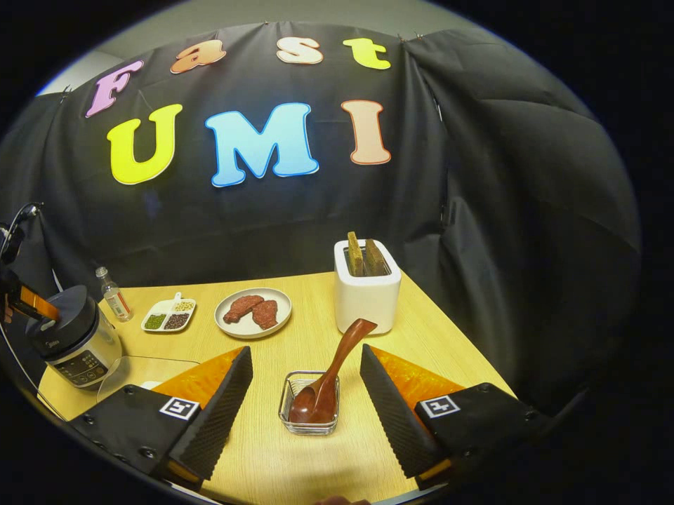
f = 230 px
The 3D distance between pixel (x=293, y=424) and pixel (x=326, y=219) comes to 72.7 cm.
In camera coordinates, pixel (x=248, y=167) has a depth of 66.4 cm.
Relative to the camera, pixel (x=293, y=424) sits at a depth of 19.9 cm.
